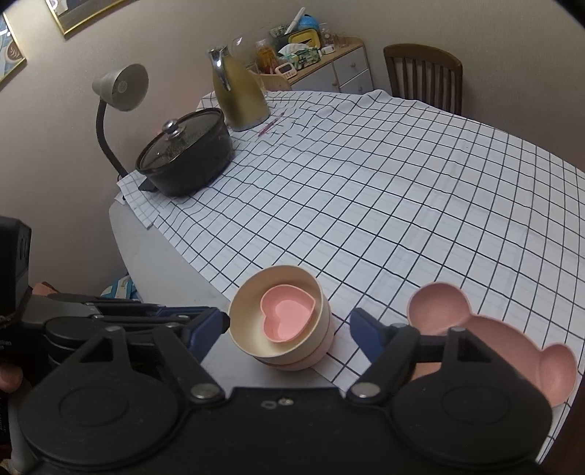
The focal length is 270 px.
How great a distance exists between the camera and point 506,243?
31.8 cm

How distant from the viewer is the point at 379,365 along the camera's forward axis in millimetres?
68

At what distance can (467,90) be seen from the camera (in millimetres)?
887

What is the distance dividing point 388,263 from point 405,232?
0.064 m

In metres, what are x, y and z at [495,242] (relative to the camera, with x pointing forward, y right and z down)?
(0.326, 0.319, -0.010)

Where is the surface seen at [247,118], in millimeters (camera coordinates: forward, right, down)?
(765, -121, -401)

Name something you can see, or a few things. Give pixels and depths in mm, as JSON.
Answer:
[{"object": "black lidded cooking pot", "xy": [186, 161], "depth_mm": 568}, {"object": "olive-gold metal jug", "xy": [239, 96], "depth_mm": 707}, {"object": "dark grid", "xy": [384, 205], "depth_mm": 440}, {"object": "pink bear-head-shaped divided plate", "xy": [504, 339], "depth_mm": 213}, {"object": "small pink heart-shaped plastic bowl", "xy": [287, 315], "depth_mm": 328}, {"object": "bare grey desk", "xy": [153, 262], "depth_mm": 552}]

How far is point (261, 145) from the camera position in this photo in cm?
68.6

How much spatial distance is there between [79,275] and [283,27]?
58.71 inches

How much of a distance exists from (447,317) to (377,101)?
639 millimetres

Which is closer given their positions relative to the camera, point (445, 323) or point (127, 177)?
point (445, 323)

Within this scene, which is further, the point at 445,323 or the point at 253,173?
the point at 253,173

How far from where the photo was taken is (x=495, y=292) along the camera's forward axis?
0.944 ft

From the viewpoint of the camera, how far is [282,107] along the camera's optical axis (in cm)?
80.2

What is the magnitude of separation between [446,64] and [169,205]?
3.820ft

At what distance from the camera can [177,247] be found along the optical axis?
55.0 cm

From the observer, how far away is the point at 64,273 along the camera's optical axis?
0.794 m
